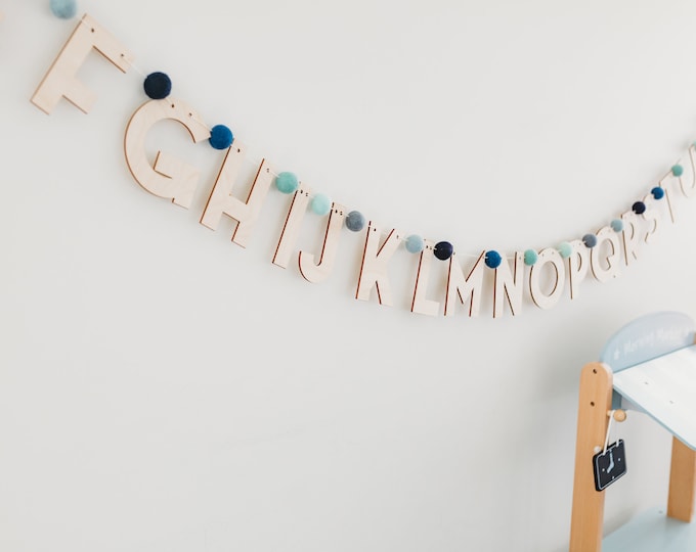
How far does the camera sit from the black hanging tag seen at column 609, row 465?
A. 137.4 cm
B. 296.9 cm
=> A
